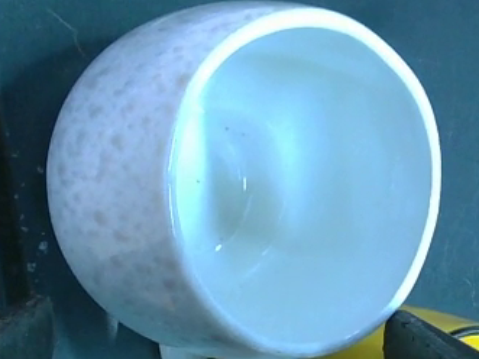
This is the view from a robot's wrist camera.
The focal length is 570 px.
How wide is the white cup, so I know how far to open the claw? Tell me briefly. The white cup: about 9.5cm.
